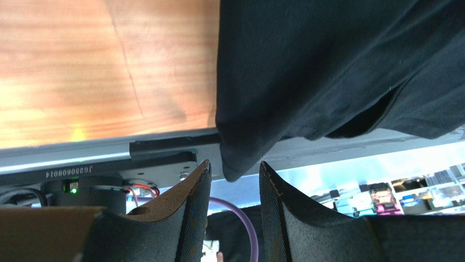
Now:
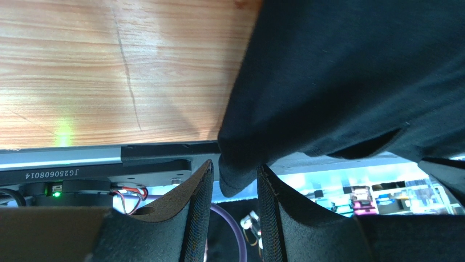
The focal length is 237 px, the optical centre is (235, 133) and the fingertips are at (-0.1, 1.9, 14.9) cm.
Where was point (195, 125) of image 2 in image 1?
[193, 109]
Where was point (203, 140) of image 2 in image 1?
[203, 128]
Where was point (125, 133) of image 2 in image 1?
[130, 122]
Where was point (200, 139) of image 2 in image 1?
[201, 126]
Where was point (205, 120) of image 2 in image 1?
[202, 102]
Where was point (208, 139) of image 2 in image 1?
[208, 126]
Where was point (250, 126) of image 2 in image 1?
[242, 104]
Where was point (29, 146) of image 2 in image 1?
[47, 141]
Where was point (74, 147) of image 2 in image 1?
[87, 143]
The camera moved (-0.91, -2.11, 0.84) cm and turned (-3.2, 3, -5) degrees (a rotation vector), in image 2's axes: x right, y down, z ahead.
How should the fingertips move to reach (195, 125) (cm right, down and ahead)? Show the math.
Same point in image 1: (193, 109)
Lens distortion: small
With the camera's turn undone = (193, 109) rotated by (3.2, -3, 5) degrees = (183, 91)
Parallax in y = 91 - 125 = -34 px
Pixels from centre = 91 - 133 = -42 px
Depth = (focal length · move down - pixels from centre · move ahead) / parallax = (237 · (-2.11) - (-42) · 0.84) / (-34) = (-500.07 - (-35.28)) / (-34) = -464.79 / (-34) = 13.7 cm
Right of the camera = (x - centre x) · depth / focal length = (195 - 235) · 13.7 / 237 = -2.3 cm
Down from the camera = (y - centre y) · depth / focal length = (125 - 133) · 13.7 / 237 = -0.5 cm
From the fingertips = (right, down, depth) - fingertips = (-2.3, -0.5, 13.7) - (-0.1, 1.9, 14.9) = (-2.2, -2.4, -1.2) cm
Between the fingers? no
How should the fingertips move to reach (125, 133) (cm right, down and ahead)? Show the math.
Same point in image 1: (130, 122)
Lens distortion: small
With the camera's turn undone = (130, 122) rotated by (3.2, -3, 5) degrees = (116, 98)
Parallax in y = 98 - 133 = -35 px
Pixels from centre = 98 - 133 = -35 px
Depth = (focal length · move down - pixels from centre · move ahead) / parallax = (237 · (-2.11) - (-35) · 0.84) / (-35) = (-500.07 - (-29.4)) / (-35) = -470.67 / (-35) = 13.4 cm
Right of the camera = (x - centre x) · depth / focal length = (125 - 235) · 13.4 / 237 = -6.2 cm
Down from the camera = (y - centre y) · depth / focal length = (133 - 133) · 13.4 / 237 = 0.0 cm
From the fingertips = (right, down, depth) - fingertips = (-6.2, 0.0, 13.4) - (-0.1, 1.9, 14.9) = (-6.1, -1.9, -1.5) cm
Between the fingers? no
